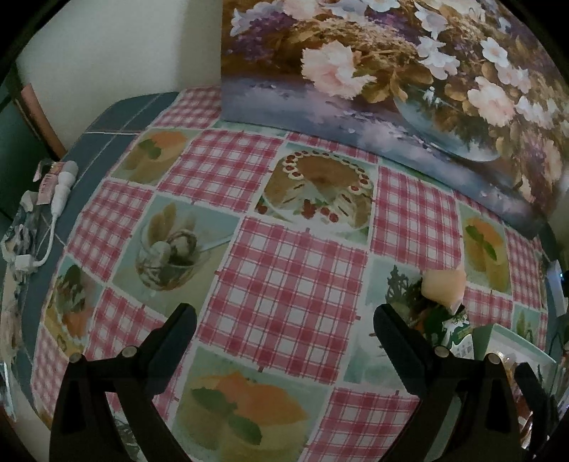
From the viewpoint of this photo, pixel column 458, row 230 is 207 mm away.
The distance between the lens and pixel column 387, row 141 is 230 mm.
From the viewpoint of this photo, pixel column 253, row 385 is 148 mm away.
